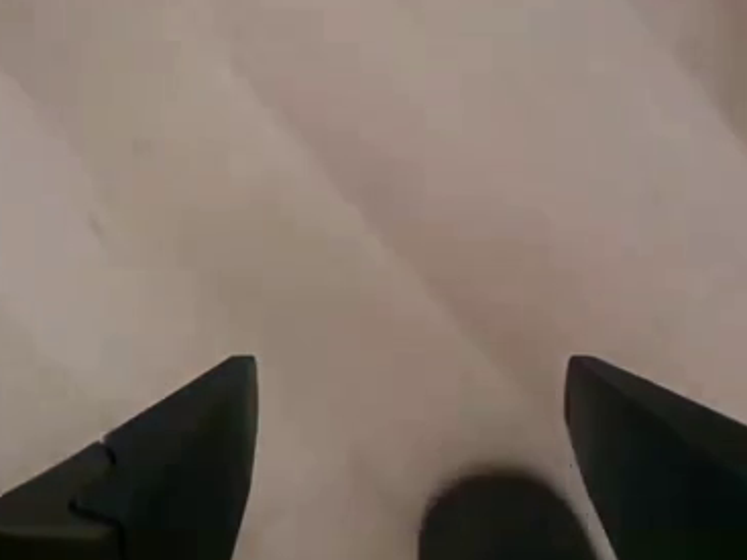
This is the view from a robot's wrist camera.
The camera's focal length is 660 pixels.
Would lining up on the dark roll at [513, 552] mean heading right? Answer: yes
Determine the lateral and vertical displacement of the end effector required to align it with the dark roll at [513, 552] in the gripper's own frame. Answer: Go 25 millimetres right and 58 millimetres down.
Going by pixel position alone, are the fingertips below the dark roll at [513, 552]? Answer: No.
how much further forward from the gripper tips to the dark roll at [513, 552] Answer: Something like 24 millimetres.
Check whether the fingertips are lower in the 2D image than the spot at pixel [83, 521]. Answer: No.
